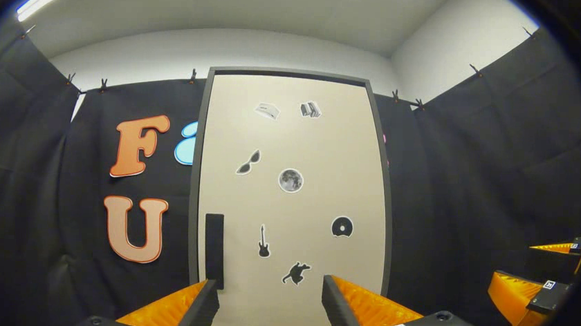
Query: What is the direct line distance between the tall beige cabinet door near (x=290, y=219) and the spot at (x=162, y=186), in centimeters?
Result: 63.9 centimeters.
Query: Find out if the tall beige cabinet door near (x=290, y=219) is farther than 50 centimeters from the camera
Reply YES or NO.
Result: NO.
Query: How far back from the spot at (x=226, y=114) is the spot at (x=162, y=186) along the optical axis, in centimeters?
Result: 34.9 centimeters.
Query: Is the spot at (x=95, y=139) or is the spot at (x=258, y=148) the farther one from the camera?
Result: The spot at (x=95, y=139).
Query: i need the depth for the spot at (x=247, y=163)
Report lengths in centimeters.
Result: 37.4 centimeters.
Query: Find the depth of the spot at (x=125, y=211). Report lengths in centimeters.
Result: 67.9 centimeters.
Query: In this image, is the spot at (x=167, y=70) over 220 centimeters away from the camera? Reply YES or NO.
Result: NO.
